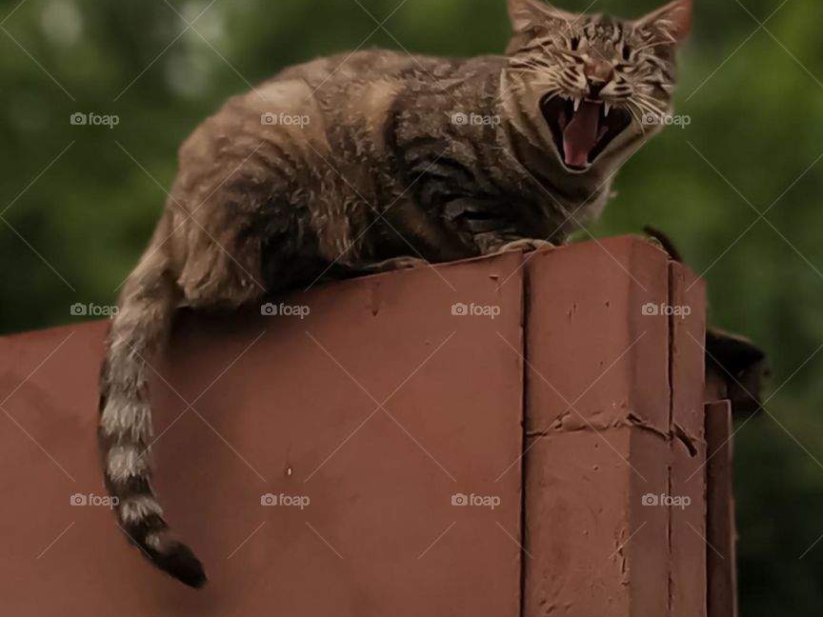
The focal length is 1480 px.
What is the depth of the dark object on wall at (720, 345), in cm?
305.3
